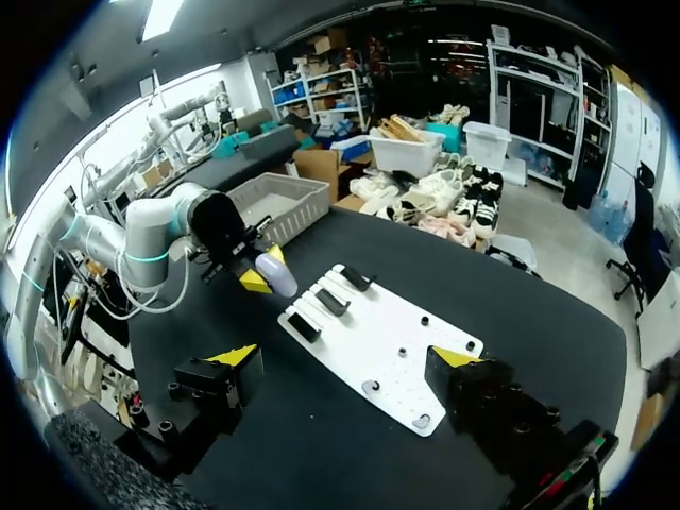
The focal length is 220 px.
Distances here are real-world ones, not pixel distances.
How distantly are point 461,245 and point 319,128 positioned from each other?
384.3 cm

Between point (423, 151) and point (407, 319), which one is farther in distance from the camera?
point (423, 151)

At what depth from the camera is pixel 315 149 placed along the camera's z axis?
296.7 centimetres

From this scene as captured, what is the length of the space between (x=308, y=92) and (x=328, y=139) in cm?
124.7

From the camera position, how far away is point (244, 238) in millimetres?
287

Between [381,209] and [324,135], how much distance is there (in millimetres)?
3075

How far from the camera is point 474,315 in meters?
0.314

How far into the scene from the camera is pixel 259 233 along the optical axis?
0.298 meters

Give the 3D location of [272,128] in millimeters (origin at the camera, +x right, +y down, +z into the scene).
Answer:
(-1121, -2158, 2873)

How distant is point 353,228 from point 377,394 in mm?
370

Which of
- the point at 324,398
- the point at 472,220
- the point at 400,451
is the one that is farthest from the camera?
the point at 472,220

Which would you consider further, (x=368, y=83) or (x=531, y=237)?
(x=368, y=83)

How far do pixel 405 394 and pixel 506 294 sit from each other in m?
0.250

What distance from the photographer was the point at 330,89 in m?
2.837

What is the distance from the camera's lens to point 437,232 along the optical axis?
70.3cm

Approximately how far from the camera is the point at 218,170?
1.394 m

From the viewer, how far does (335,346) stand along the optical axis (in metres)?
0.318

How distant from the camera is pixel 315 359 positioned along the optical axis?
314 millimetres

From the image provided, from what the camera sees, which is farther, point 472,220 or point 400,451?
point 472,220

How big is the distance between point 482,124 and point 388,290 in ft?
5.039

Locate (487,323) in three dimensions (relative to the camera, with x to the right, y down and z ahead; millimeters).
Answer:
(227, 90, 297)

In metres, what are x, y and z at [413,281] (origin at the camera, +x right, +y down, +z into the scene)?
(0.123, 0.025, 0.385)

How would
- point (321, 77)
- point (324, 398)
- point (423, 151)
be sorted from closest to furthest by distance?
point (324, 398), point (423, 151), point (321, 77)
